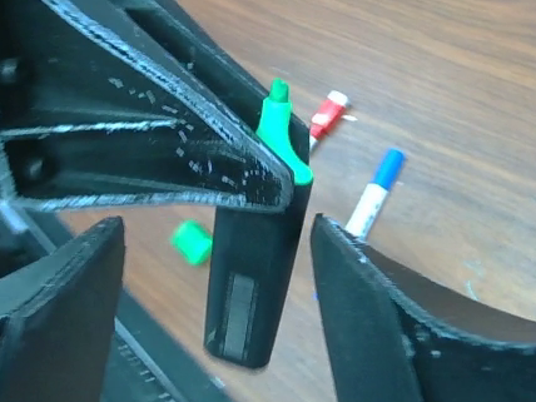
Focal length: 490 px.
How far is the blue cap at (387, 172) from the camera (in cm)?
35.2
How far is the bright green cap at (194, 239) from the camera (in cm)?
41.6
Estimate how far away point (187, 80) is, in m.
0.12
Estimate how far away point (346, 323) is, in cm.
10.8
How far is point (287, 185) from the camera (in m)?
0.13
